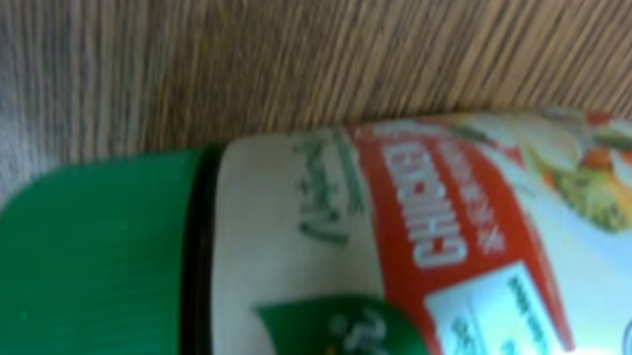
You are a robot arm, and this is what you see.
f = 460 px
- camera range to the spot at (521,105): 3.7 in
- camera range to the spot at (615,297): 2.3 in
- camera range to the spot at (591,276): 2.4 in
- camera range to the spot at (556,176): 2.7 in
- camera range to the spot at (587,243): 2.4 in
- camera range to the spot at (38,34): 3.0 in
